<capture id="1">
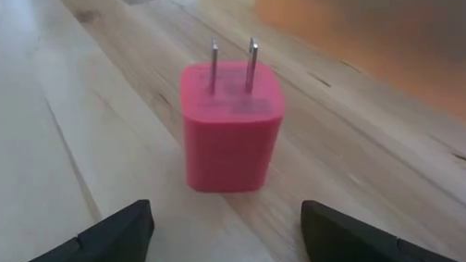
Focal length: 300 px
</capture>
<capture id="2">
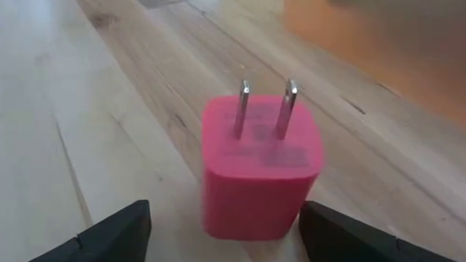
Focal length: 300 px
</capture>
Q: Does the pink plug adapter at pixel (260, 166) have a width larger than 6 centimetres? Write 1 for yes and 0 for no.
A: 0
